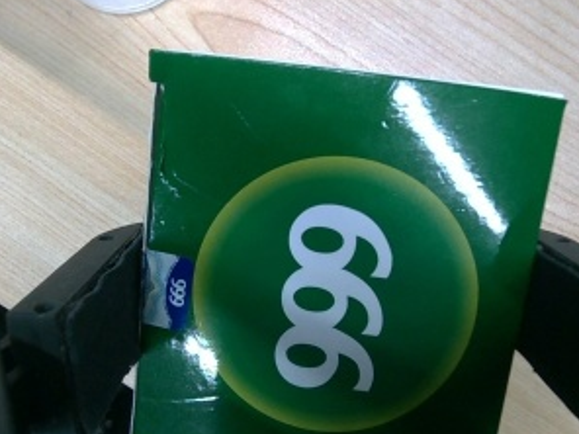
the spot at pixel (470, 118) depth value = 2.7 in
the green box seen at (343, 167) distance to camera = 2.8 in
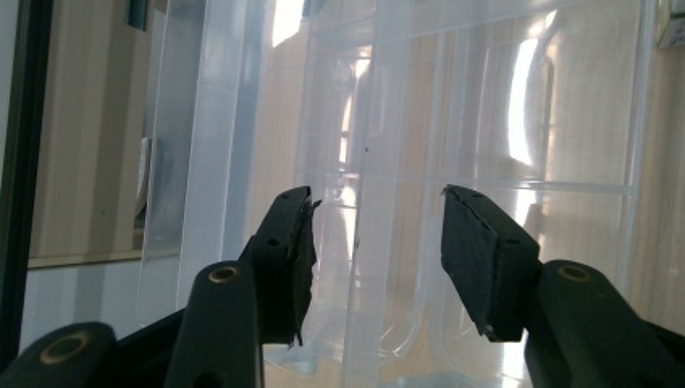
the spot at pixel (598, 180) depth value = 9.5 in
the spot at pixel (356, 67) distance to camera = 14.5 in
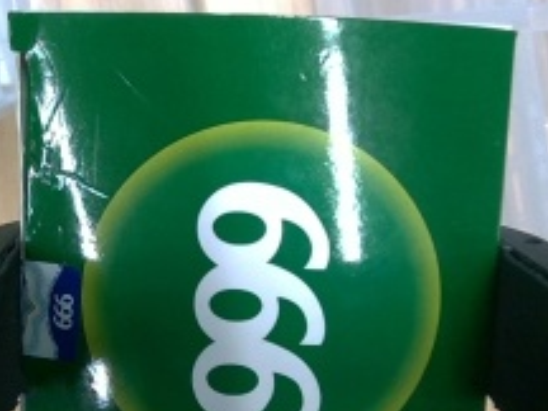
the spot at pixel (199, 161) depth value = 2.9 in
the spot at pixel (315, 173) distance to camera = 3.0 in
